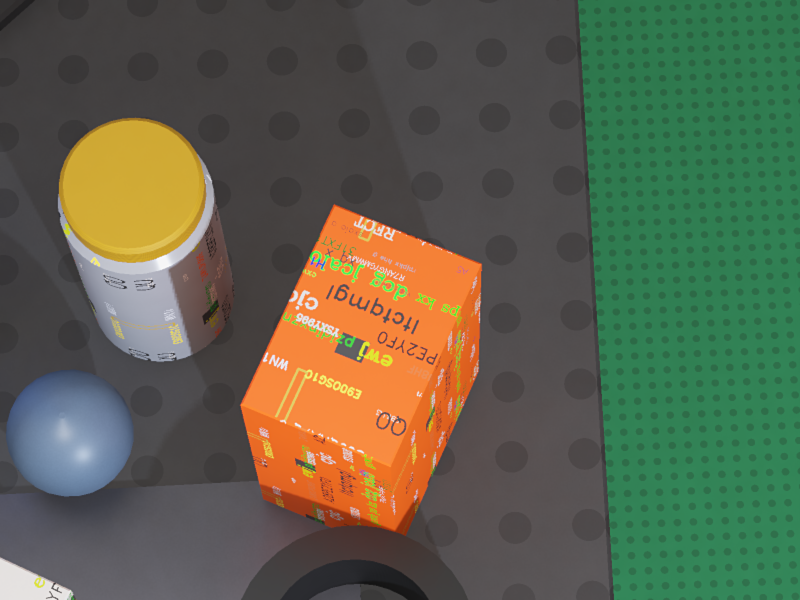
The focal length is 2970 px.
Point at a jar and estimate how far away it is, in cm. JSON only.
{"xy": [146, 238], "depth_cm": 123.1}
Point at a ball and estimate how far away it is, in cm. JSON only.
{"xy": [69, 433], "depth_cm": 130.1}
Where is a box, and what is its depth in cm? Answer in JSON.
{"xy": [364, 375], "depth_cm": 120.4}
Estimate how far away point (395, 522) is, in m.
1.283
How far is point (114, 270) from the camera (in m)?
1.247
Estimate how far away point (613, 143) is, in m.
2.298
